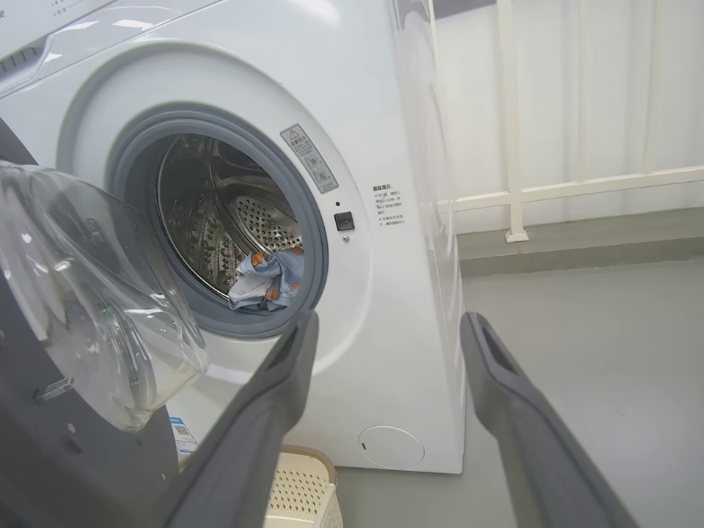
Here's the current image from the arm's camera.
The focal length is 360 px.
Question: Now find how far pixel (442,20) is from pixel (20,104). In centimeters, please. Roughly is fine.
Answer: Just about 91 cm.

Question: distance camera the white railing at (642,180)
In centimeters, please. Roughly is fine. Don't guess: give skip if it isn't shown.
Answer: It's about 92 cm away.

